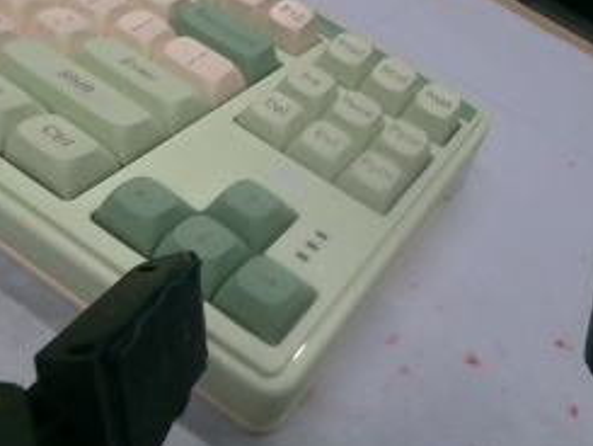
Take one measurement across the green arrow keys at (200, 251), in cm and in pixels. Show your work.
Physical size: about 1.6 cm
Opposite edges: (177, 229), (226, 275)
Size in the image = sqrt((226 - 177)^2 + (275 - 229)^2) = 67 px
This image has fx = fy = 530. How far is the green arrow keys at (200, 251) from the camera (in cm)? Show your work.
Depth = focal length * physical size / size in the image = 530 * 1.6 / 67 = 12.7 cm
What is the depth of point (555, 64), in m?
0.355
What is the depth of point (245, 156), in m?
0.159
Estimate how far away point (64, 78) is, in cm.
14.8
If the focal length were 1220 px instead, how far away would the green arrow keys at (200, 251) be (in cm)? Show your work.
Depth = focal length * physical size / size in the image = 1220 * 1.6 / 67 = 29.1 cm
